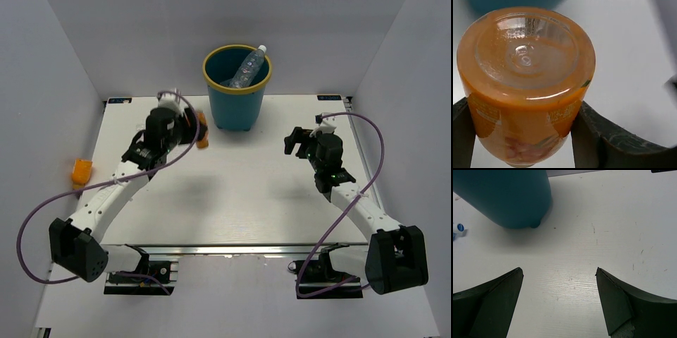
How far is the stubby orange bottle at (525,72) from the surface at (525,66)? A rough figure will do.
3 mm.
What's the depth to the stubby orange bottle at (525,72)?
a) 35 mm
b) 89 mm
c) 56 mm
d) 22 mm
b) 89 mm
what's the gap in depth from the surface at (487,105) to the surface at (501,152)
A rough figure will do.
31 mm.
Tell me if the surface at (525,66) is nearer to the camera than 180 mm.
a) No
b) Yes
b) Yes
Need depth of the surface at (585,130) from the camera.
a) 388 mm
b) 188 mm
c) 91 mm
c) 91 mm
Estimate depth: the surface at (498,68).
a) 251 mm
b) 87 mm
c) 148 mm
b) 87 mm
